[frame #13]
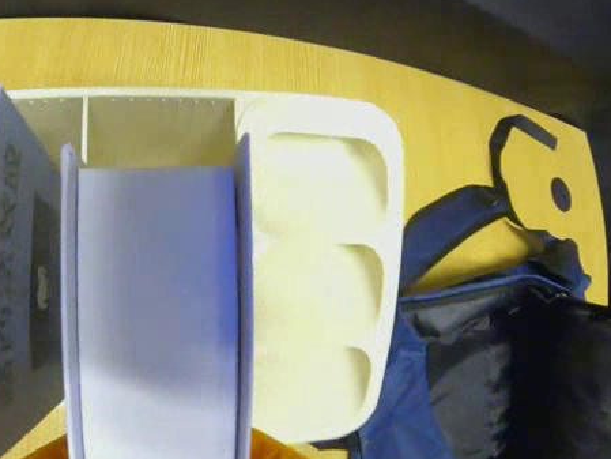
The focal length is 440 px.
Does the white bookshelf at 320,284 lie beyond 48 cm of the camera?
No.

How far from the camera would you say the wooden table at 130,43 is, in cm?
39.7 cm.

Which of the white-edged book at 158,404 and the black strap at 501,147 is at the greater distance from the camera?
The black strap.

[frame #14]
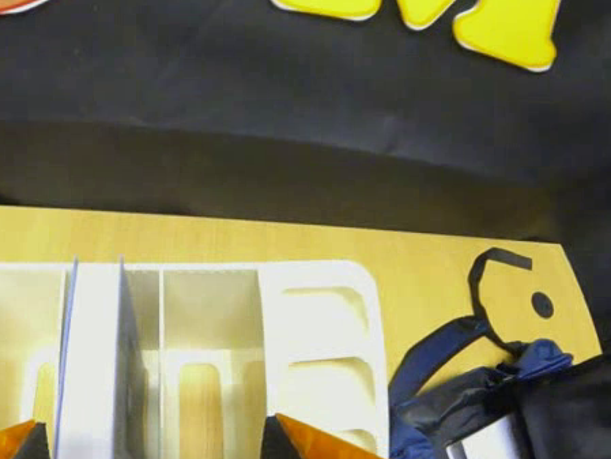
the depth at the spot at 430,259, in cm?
67.0 cm.

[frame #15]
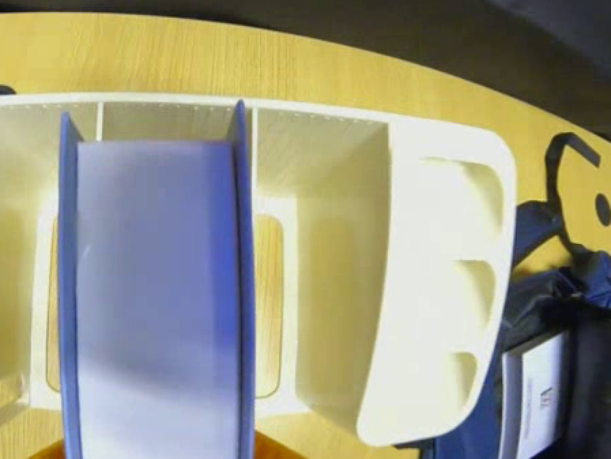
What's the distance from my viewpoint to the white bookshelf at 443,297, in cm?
26.8 cm.

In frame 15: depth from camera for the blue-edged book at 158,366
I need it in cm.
8.9 cm.

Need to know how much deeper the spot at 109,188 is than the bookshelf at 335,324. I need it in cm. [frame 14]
18.0 cm.

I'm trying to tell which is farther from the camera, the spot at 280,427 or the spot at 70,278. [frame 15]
The spot at 280,427.

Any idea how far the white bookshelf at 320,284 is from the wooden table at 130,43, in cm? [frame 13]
35.3 cm.

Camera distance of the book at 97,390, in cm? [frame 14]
18.8 cm.

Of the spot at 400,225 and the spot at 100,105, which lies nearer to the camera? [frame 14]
The spot at 100,105.

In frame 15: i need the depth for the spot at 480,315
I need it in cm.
27.6 cm.

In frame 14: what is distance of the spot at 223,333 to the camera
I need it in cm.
43.2 cm.

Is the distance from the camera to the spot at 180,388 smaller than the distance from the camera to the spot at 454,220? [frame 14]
Yes.

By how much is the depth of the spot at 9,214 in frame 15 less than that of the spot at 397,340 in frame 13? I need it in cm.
15.1 cm.

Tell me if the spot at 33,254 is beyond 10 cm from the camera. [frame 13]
Yes.

